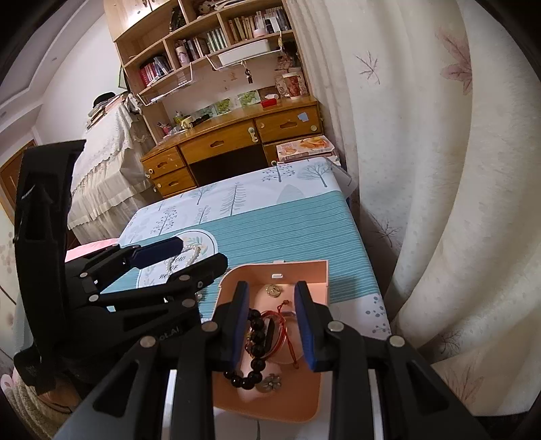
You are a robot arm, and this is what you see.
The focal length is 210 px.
Going by depth from the camera, is the spot at 373,237 the nearer one relative to the spot at 221,176?
a. No
b. Yes
b.
Camera distance of the spot at 316,161?
a. 101.3 centimeters
b. 13.0 centimeters
c. 51.0 centimeters
d. 25.7 centimeters
c.
Give me the range from the camera to the spot at 267,324.
a. 21.0 centimeters
b. 9.6 centimeters
c. 46.1 centimeters
a.
Is the spot at 232,218 nearer to the point the photo was taken from than the spot at 221,86?
a. Yes
b. No
a.
